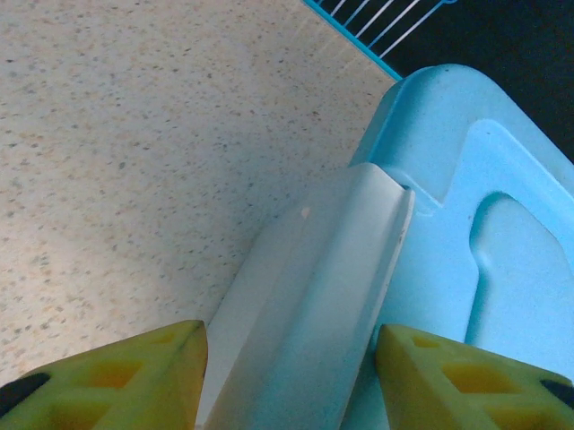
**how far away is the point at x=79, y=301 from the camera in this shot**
The depth is 21.1 centimetres.

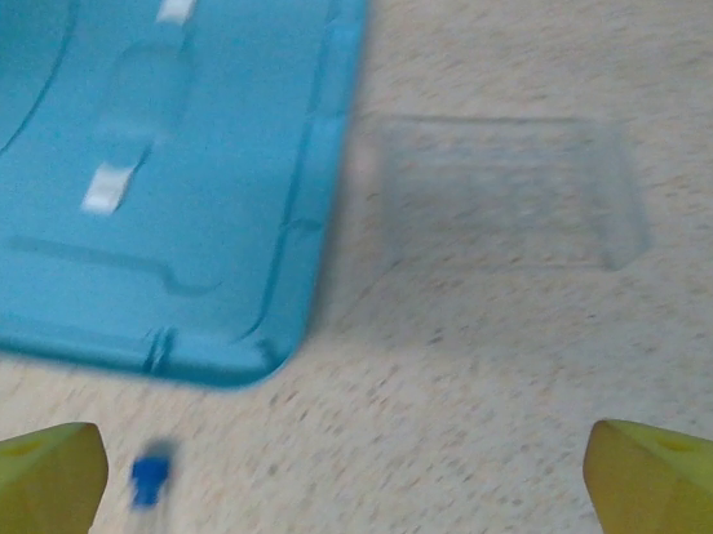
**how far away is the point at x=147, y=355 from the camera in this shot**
The depth is 24.1 centimetres.

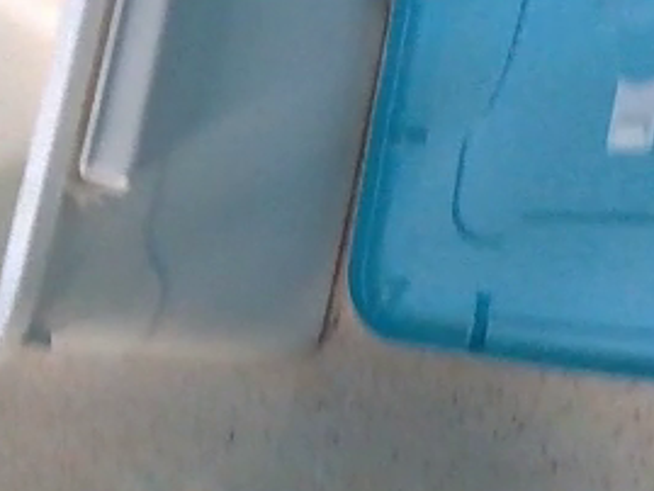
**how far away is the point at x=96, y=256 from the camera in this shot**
The depth is 33.9 centimetres.

